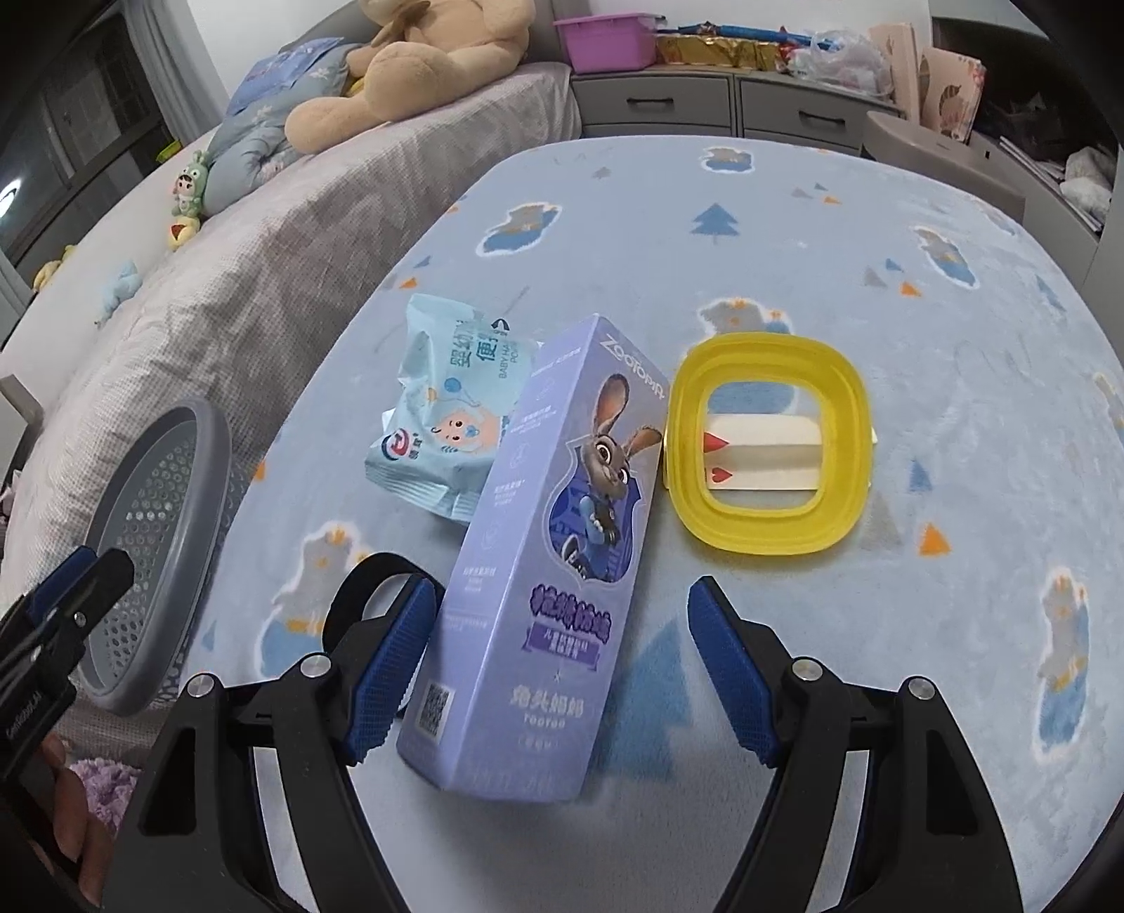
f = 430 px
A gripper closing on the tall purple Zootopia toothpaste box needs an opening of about 5.1 cm.
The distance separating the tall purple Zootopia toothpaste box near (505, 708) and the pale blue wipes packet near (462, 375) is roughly 11.6 cm.
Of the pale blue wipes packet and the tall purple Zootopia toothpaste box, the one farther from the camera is the pale blue wipes packet.
